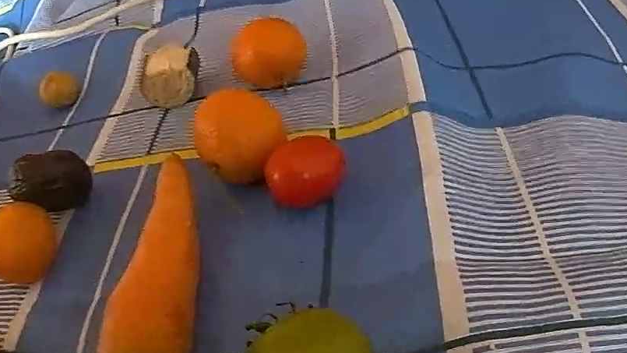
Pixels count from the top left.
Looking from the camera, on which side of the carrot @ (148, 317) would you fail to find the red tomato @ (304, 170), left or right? left
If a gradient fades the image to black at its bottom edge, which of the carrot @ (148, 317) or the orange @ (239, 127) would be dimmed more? the carrot
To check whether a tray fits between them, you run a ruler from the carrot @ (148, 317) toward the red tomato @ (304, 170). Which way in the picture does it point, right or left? right
